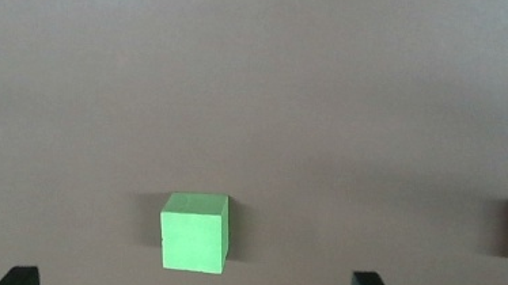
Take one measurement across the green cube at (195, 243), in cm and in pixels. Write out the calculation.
Real size ≈ 8.0 cm
Edge pixels: (195, 193), (195, 272)
Apparent size = 272 - 193 = 79 px
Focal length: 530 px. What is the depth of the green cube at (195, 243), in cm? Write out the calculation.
Distance from the camera = focal length · real size / apparent size = 530 · 8.0 / 79 = 53.7 cm
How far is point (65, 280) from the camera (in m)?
0.60
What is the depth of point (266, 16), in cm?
52.7
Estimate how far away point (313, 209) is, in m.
0.56
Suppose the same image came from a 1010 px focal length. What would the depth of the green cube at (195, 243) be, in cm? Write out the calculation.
Distance from the camera = focal length · real size / apparent size = 1010 · 8.0 / 79 = 102.3 cm
